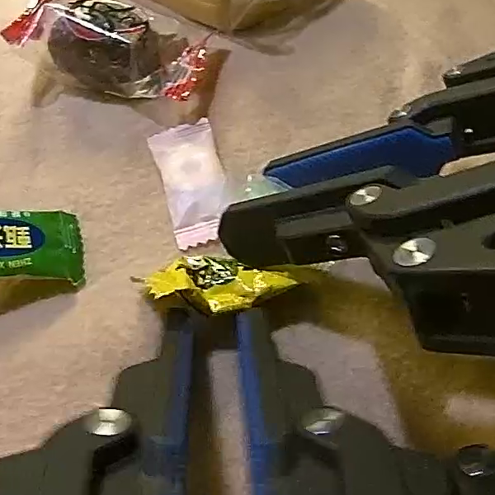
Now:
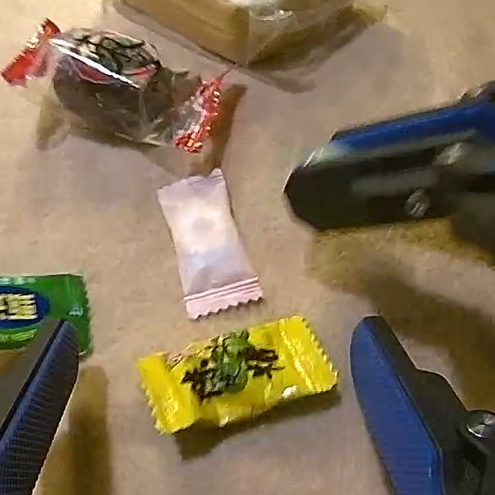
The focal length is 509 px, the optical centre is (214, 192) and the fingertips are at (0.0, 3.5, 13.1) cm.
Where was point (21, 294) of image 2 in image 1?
[17, 225]
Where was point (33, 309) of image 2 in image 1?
[28, 240]
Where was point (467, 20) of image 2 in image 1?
out of view
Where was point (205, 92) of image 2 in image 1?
[192, 52]
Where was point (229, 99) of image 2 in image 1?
[214, 61]
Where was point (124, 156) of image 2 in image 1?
[115, 110]
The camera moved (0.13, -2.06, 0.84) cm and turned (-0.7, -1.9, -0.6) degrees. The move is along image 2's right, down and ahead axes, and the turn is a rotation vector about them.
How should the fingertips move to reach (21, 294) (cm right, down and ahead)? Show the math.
Match in image 1: (17, 225)
Lens distortion: noticeable, but triangulation still works here
With the camera's turn undone = (17, 225) rotated by (0.7, 1.9, 0.6) degrees = (36, 216)
Parallax in y = 216 - 294 = -78 px
Pixels from centre = 216 - 192 = 24 px
Depth = (focal length · move down - pixels from centre · move ahead) / parallax = (509 · (-2.06) - 24 · 0.84) / (-78) = (-1048.54 - 20.16) / (-78) = -1068.7 / (-78) = 13.7 cm
Right of the camera ≈ -5.6 cm
Down from the camera ≈ 2.9 cm
From the fingertips = (right, down, depth) - fingertips = (-5.6, 2.9, 13.7) - (0.0, 3.5, 13.1) = (-5.6, -0.6, 0.6) cm
Between the fingers? no
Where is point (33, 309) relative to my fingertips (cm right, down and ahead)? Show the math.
Match in image 1: (28, 240)
Lens distortion: noticeable, but triangulation still works here
With the camera's turn undone = (28, 240) rotated by (0.7, 1.9, 0.6) degrees = (47, 231)
Parallax in y = 231 - 309 = -78 px
Pixels from centre = 231 - 192 = 39 px
Depth = (focal length · move down - pixels from centre · move ahead) / parallax = (509 · (-2.06) - 39 · 0.84) / (-78) = (-1048.54 - 32.76) / (-78) = -1081.3 / (-78) = 13.9 cm
Right of the camera ≈ -5.3 cm
Down from the camera ≈ 3.4 cm
From the fingertips = (right, down, depth) - fingertips = (-5.3, 3.4, 13.9) - (0.0, 3.5, 13.1) = (-5.3, -0.1, 0.8) cm
Between the fingers? no
